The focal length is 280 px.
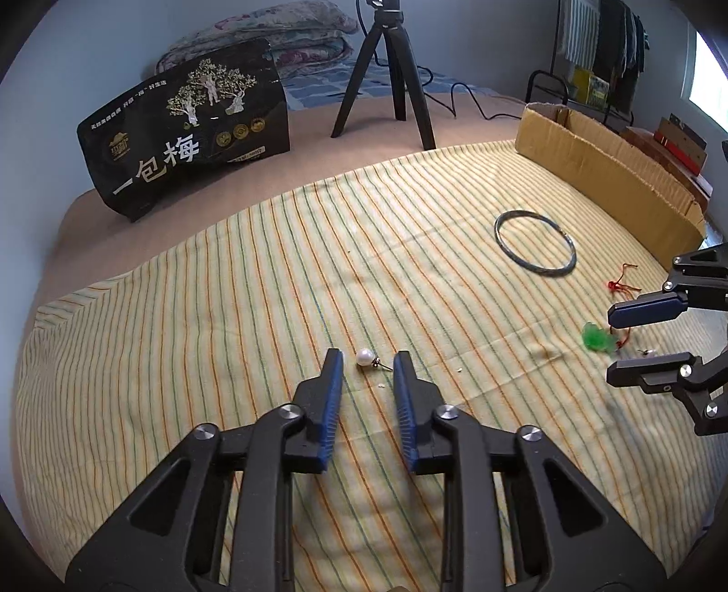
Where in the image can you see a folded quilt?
[291,27]

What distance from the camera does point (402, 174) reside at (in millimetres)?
240

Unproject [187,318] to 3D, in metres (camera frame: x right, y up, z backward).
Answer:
(-0.112, -0.019, -0.151)

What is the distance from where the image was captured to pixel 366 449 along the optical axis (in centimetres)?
10.8

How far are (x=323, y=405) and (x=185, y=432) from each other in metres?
0.090

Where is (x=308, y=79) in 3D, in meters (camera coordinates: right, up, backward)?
(-0.182, 0.678, -0.713)

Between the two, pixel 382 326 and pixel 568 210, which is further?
pixel 568 210

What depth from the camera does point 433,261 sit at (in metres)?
0.173

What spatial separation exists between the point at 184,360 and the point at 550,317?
218mm

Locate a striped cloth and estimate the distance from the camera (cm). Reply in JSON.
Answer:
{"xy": [227, 318], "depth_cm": 15.1}

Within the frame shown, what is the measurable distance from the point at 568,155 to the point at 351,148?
246 millimetres

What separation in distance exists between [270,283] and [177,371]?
0.079 m

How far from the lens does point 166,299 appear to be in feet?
0.526

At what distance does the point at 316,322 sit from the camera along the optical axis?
0.149m

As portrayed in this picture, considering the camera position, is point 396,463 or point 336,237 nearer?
point 396,463

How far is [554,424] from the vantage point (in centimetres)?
10.5

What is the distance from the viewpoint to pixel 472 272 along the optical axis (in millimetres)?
167

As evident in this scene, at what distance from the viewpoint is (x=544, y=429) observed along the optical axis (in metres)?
0.105

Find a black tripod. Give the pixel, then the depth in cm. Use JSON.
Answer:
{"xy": [396, 78], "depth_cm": 29.3}

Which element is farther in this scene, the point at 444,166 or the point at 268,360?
the point at 444,166

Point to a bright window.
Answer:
[710, 77]
